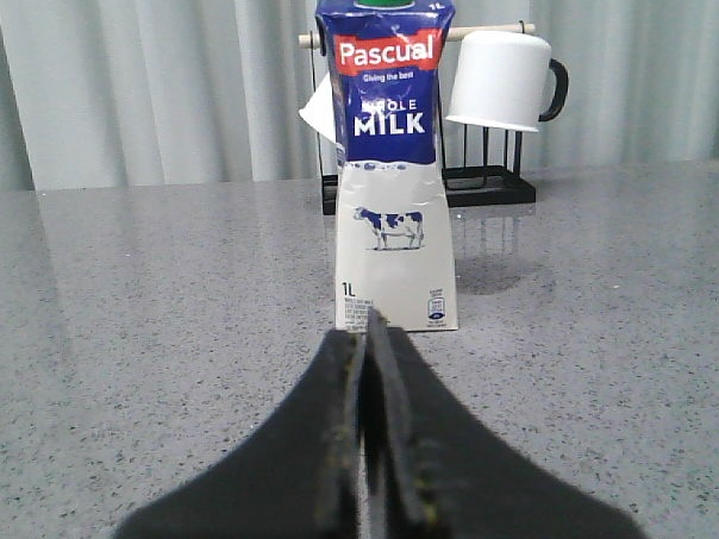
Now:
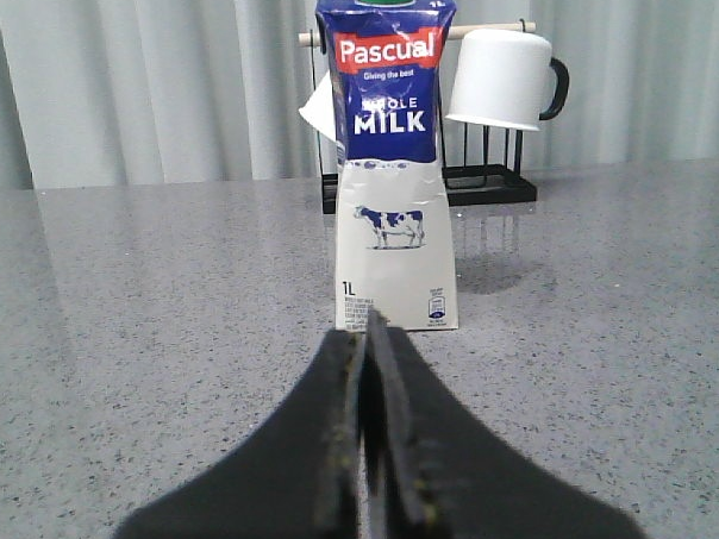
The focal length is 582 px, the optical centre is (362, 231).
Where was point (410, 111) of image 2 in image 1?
[409, 112]
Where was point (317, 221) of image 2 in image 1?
[317, 223]
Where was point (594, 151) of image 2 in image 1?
[593, 152]
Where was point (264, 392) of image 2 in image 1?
[265, 392]
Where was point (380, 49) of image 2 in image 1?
[379, 51]
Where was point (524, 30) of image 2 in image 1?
[523, 31]
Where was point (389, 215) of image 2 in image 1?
[389, 217]
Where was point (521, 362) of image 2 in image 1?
[521, 363]
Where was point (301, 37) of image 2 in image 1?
[301, 39]
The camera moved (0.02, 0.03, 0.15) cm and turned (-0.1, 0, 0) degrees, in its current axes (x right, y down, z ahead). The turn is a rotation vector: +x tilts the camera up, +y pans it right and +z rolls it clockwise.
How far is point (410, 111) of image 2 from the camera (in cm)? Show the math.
Same point in image 1: (409, 112)
Lens distortion: small
Corrected for the turn = (409, 112) rotated by (0.1, 0, 0) degrees = (409, 111)
Disparity in x = 409 - 410 = -1 px, too small to triangulate
Depth ≈ 29.9 cm
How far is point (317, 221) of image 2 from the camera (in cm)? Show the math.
Same point in image 1: (317, 223)
Lens distortion: small
Corrected for the turn = (317, 223) rotated by (0.1, 0, 0) degrees = (317, 222)
Disparity in y = 222 - 221 = 1 px, too small to triangulate
Depth ≈ 58.8 cm
